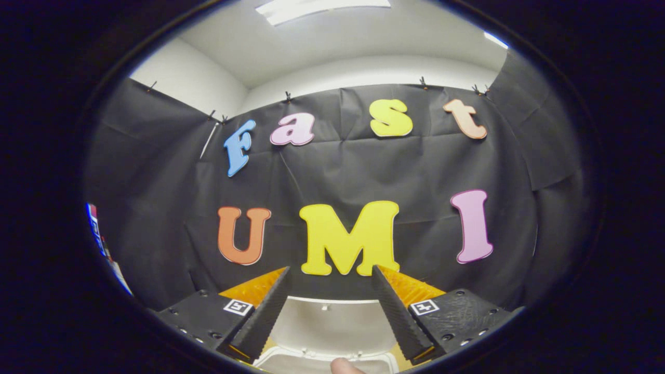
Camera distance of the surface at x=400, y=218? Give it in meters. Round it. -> 0.52 m
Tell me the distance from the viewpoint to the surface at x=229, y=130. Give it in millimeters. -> 864 mm
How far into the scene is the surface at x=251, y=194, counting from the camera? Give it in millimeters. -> 675 mm
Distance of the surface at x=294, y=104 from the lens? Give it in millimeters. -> 819 mm
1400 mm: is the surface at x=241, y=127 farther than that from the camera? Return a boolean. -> False
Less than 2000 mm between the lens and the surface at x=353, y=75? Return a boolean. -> True
